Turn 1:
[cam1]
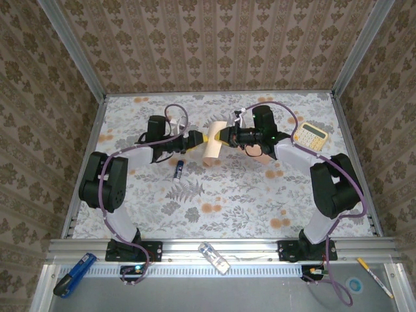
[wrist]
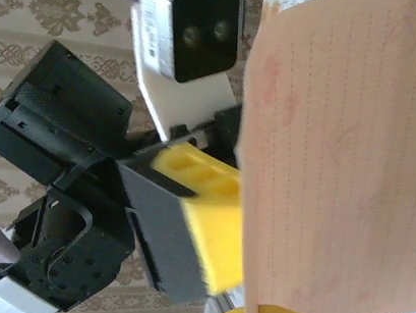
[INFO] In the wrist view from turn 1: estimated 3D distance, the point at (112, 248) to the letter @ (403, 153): 19.3 centimetres.
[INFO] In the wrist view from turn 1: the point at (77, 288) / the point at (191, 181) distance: 18.0 centimetres.
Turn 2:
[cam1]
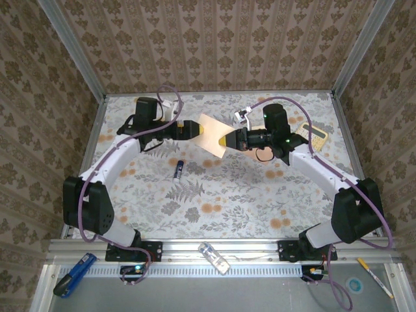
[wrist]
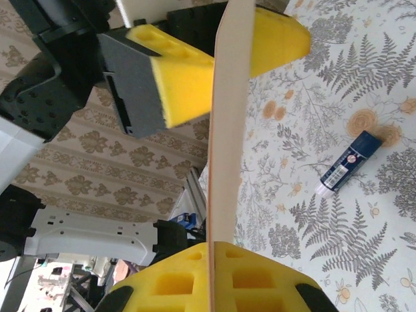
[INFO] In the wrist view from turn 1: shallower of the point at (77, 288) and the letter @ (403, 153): The letter @ (403, 153).
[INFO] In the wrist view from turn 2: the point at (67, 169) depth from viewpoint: 70.7 centimetres.
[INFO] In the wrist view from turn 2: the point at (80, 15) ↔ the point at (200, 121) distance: 54.5 centimetres.
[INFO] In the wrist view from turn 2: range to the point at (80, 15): 20.8 centimetres.
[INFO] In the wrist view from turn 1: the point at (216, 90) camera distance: 21.6 centimetres.
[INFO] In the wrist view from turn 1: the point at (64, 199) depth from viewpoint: 24.8 centimetres.
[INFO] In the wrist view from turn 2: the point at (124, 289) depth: 6.1 centimetres.
